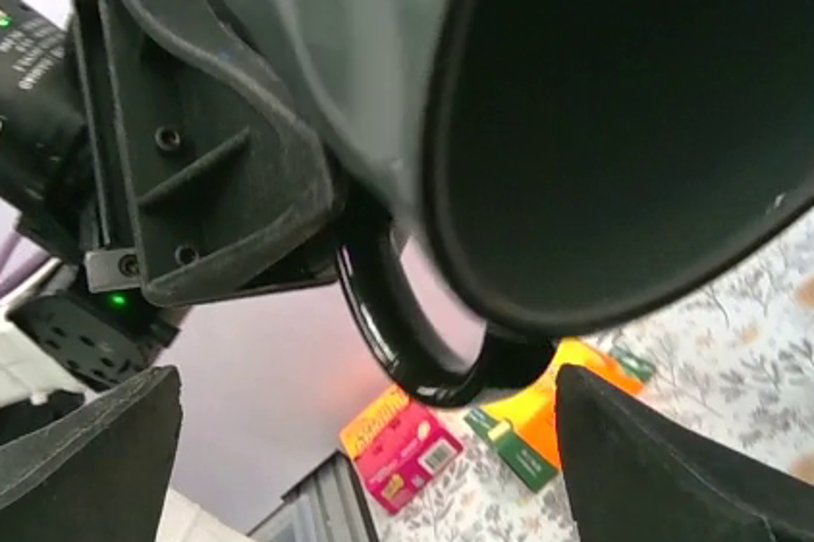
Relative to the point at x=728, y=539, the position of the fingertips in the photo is higher.
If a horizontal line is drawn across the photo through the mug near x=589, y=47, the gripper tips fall below it.
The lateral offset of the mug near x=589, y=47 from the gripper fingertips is 4 cm to the right.
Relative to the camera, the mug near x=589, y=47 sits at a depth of 12 cm.
